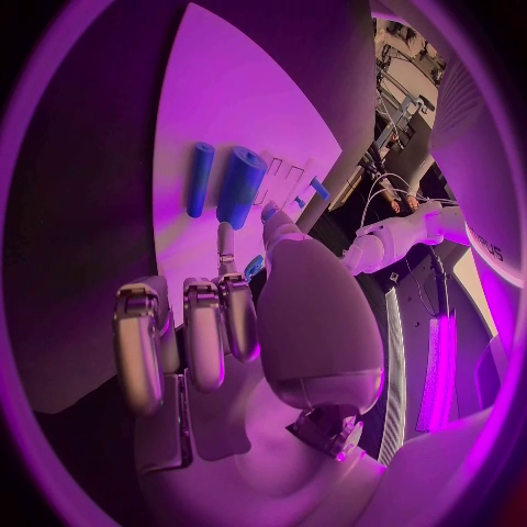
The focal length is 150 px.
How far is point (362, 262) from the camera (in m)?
0.348
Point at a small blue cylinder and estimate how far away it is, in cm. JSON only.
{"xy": [203, 154], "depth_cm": 8.3}
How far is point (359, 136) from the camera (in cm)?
30.5
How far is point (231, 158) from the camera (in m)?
0.109
